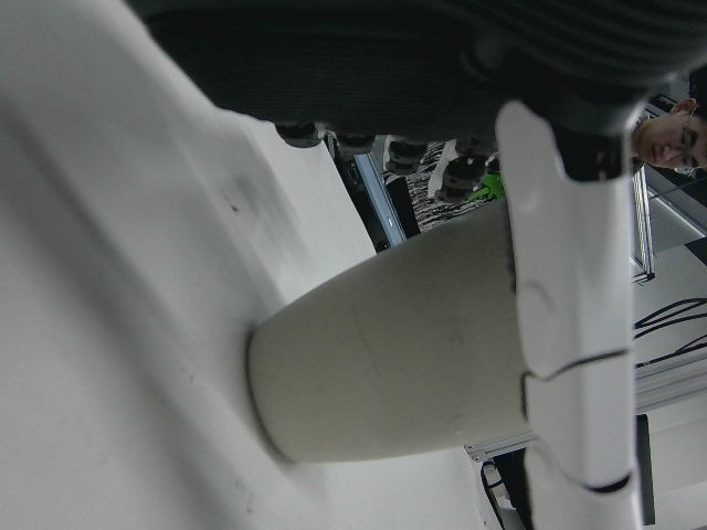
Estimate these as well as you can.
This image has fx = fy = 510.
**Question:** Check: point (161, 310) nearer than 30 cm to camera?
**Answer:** Yep.

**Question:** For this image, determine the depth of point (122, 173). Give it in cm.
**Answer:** 14.7 cm.

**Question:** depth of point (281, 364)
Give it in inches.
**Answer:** 6.6 in.

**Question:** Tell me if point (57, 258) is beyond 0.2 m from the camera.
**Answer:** Nope.

